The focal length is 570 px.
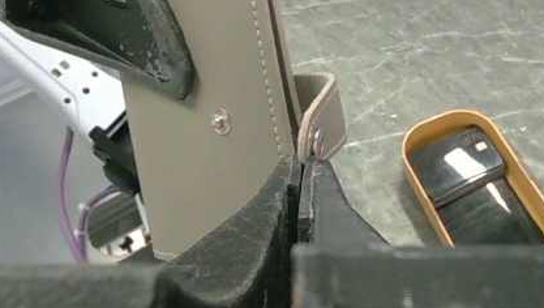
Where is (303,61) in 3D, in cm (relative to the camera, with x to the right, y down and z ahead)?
(4.2, -11.9, 72.5)

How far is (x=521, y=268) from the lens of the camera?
1.28 inches

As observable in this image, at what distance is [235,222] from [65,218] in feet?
2.000

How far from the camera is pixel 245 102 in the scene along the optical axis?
0.581 feet

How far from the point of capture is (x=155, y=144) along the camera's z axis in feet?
0.691

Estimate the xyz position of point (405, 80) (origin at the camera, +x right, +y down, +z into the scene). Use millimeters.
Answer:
(163, -90, 674)

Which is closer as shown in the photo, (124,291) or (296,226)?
(124,291)

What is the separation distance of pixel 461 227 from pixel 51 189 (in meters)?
0.473

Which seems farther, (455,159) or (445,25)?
(445,25)

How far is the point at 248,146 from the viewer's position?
181 mm

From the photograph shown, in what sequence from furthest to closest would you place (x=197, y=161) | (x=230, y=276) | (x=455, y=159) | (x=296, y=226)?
(x=455, y=159) → (x=197, y=161) → (x=296, y=226) → (x=230, y=276)

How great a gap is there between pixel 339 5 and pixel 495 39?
215mm

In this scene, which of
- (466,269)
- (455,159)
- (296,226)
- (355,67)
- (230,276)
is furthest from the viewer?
(355,67)

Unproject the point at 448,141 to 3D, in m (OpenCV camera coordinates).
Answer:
(0.189, -0.013, 0.592)

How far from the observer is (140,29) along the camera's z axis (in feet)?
0.625

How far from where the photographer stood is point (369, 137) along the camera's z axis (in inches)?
25.34

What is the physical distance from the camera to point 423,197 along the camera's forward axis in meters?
0.551

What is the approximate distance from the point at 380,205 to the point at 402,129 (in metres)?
0.098

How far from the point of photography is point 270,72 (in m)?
0.168

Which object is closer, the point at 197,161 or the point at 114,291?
the point at 114,291

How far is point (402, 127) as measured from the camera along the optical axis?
2.100 feet

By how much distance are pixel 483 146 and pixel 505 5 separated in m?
0.236

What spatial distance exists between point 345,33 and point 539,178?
1.011ft
